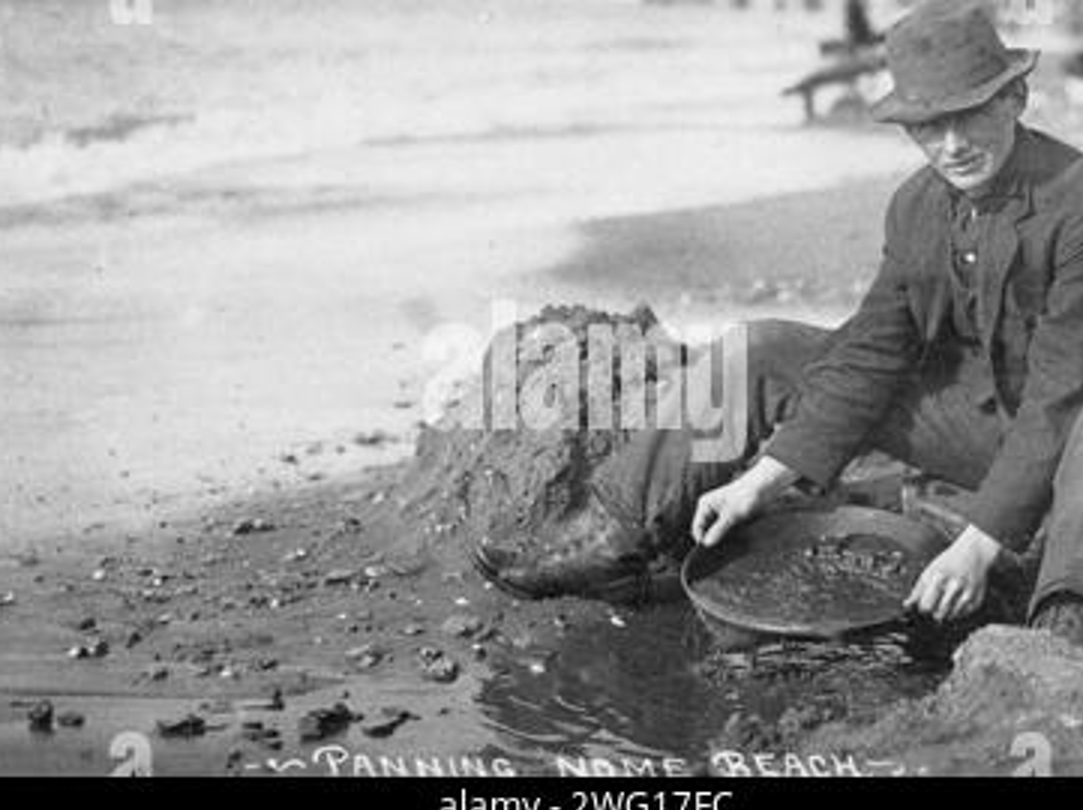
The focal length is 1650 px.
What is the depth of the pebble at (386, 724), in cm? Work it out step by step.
Edges: (365, 735), (406, 708)
Physical size ~ 11.5 cm
Size in pixels = sqrt((406 - 365)**2 + (735 - 708)**2) = 49 px
Distance from the camera = focal length * physical size / size in pixels = 1650 * 11.5 / 49 = 387.2 cm
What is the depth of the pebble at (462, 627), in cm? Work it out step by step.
Edges: (440, 626), (484, 626)
Physical size ~ 11.7 cm
Size in pixels = 484 - 440 = 44 px
Distance from the camera = focal length * physical size / size in pixels = 1650 * 11.7 / 44 = 438.8 cm
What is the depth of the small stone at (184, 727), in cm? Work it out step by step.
Edges: (155, 732), (206, 722)
Physical size ~ 12.2 cm
Size in pixels = sqrt((206 - 155)**2 + (732 - 722)**2) = 52 px
Distance from the camera = focal length * physical size / size in pixels = 1650 * 12.2 / 52 = 387.1 cm
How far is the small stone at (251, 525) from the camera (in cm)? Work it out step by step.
Edges: (231, 531), (274, 524)
Physical size ~ 13.5 cm
Size in pixels = sqrt((274 - 231)**2 + (531 - 524)**2) = 44 px
Distance from the camera = focal length * physical size / size in pixels = 1650 * 13.5 / 44 = 506.2 cm
